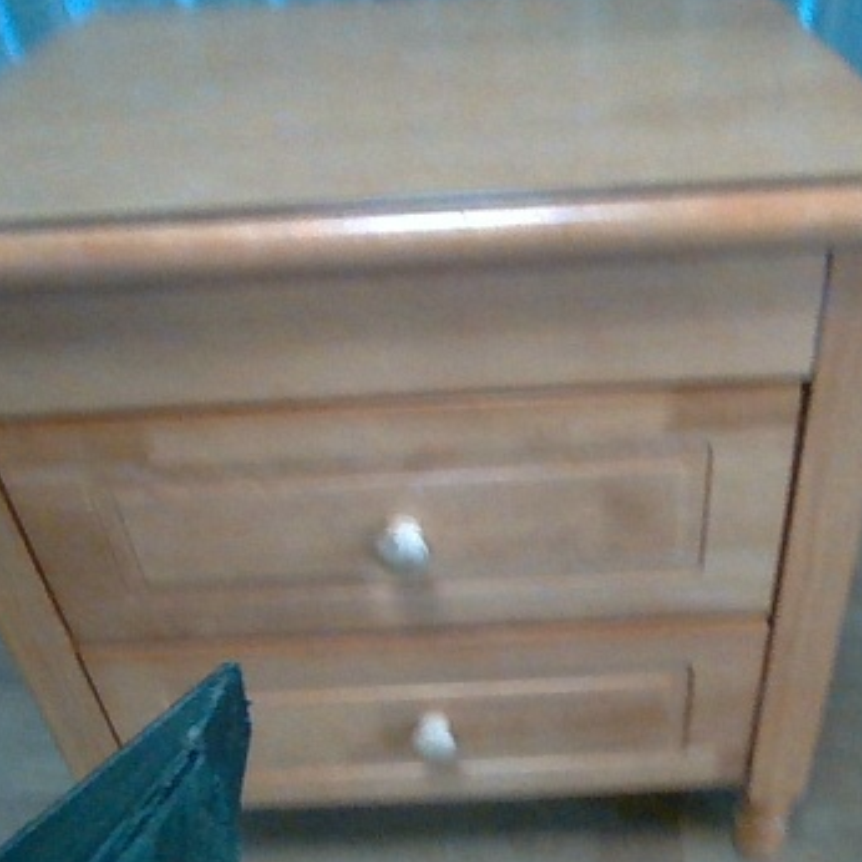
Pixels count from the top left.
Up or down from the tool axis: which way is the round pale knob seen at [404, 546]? To aim directly at the round pale knob seen at [404, 546], the end effector must shift, in its own frame, down.
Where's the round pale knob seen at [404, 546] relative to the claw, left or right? For the round pale knob seen at [404, 546], it's left.
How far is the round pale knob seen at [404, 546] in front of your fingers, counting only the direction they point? Something like 31.2 centimetres.
